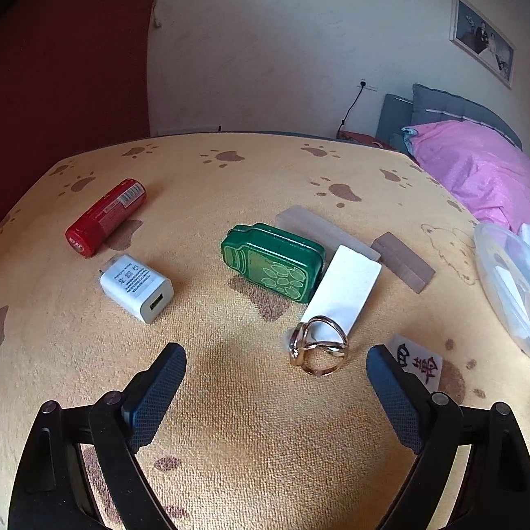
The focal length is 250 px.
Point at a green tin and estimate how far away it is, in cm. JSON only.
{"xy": [272, 261], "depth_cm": 14.7}
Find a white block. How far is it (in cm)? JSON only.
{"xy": [343, 288], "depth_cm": 14.8}
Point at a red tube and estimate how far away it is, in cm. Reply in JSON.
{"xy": [105, 217], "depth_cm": 17.7}
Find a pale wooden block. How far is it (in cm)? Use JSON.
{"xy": [325, 230], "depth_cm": 20.3}
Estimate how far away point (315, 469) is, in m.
0.098
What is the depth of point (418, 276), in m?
0.183
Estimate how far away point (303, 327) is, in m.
0.135
